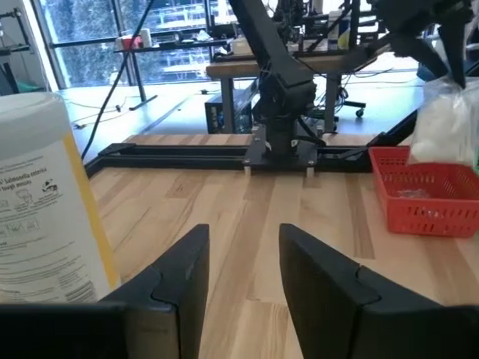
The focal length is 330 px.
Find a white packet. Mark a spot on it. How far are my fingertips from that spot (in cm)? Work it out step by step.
Where the fingertips would meet: at (249, 238), depth ≈ 11.0 cm
White packet: at (447, 133), depth ≈ 33.5 cm
Forward = object depth − fingertip depth = 33.5 − 11.0 = 22.5 cm
Right of the fingertips ≈ 22.9 cm
Down from the fingertips ≈ -7.0 cm
Straight-line distance = √(forward² + right² + down²) = √(22.5² + 22.9² + (-7.0)²) = 32.9 cm
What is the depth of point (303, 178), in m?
0.546
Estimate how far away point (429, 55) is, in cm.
33.9
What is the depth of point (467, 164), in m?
0.341
